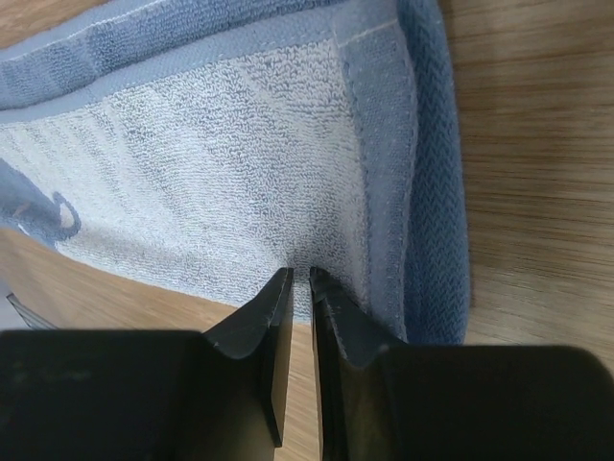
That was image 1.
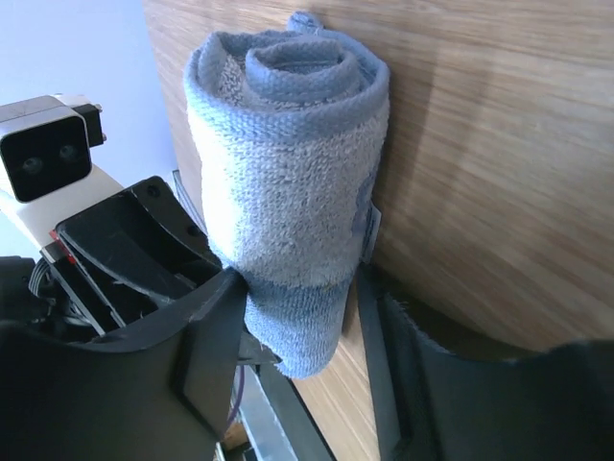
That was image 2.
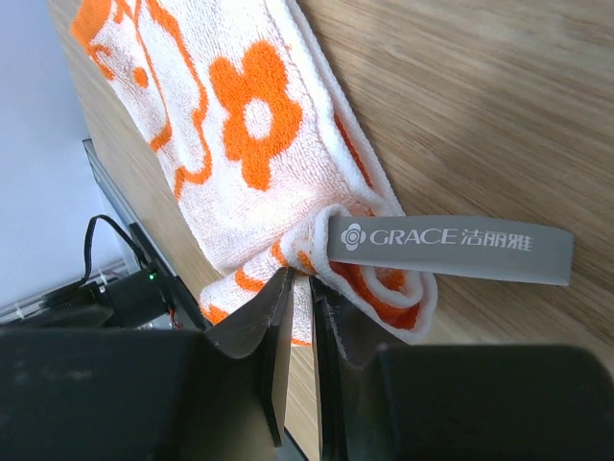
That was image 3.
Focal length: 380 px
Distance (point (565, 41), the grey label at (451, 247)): 0.05 m
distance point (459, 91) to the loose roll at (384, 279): 0.06 m
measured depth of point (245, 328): 0.08 m
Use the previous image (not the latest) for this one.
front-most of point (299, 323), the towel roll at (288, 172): the towel roll at (288, 172)
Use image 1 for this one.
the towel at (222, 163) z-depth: 0.14 m
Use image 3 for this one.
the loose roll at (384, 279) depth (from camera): 0.12 m
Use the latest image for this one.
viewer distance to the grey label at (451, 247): 0.09 m
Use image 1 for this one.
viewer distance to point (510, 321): 0.11 m
